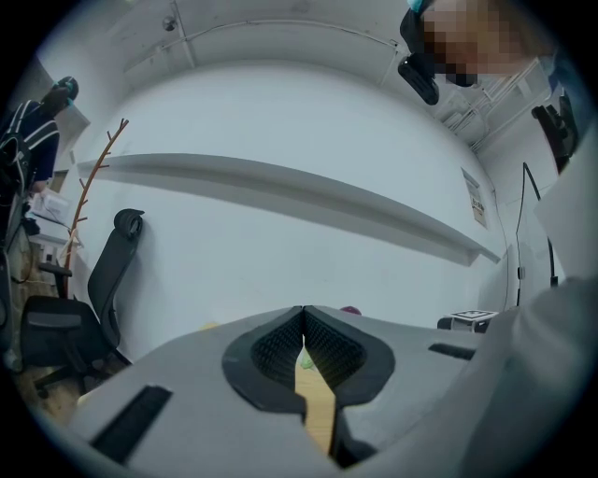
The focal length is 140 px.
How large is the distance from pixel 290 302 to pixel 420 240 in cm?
92.3

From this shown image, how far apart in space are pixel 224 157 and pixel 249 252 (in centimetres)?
48.0

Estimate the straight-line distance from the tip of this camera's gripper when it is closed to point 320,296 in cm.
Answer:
59.8

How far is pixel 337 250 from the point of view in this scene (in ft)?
2.333

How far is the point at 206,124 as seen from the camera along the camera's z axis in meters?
0.607

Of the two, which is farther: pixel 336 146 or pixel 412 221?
pixel 412 221

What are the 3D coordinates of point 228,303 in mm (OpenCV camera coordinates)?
(-342, 316, 604)

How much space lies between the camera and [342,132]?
0.678 metres

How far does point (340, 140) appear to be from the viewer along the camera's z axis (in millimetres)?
660

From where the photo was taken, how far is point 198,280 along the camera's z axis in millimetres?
607

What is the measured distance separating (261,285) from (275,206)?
40.2 cm

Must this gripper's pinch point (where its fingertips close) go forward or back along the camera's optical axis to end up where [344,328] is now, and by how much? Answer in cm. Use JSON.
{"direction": "back", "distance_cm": 3.8}

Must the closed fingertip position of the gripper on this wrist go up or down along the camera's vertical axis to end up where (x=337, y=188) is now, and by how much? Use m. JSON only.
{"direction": "up", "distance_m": 0.302}

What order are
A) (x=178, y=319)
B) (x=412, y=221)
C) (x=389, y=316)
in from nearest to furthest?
(x=178, y=319), (x=389, y=316), (x=412, y=221)

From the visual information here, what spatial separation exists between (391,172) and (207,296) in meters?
1.167

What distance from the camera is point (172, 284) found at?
58.3cm

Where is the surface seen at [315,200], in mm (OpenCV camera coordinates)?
(87, -210, 753)

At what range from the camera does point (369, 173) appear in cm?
63.5

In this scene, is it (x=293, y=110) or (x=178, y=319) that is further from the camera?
(x=293, y=110)

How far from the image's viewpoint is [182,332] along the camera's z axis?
0.538m

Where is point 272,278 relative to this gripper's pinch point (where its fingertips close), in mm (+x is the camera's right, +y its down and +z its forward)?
(-137, 138, 540)

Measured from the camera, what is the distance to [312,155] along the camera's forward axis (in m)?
0.617

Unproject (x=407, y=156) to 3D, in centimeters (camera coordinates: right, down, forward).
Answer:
(71.0, -54.1, 71.2)

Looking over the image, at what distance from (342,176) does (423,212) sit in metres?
0.514

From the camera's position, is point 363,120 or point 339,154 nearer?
point 339,154

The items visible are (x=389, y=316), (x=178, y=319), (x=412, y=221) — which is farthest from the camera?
(x=412, y=221)

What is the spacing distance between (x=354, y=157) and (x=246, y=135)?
1.873 ft
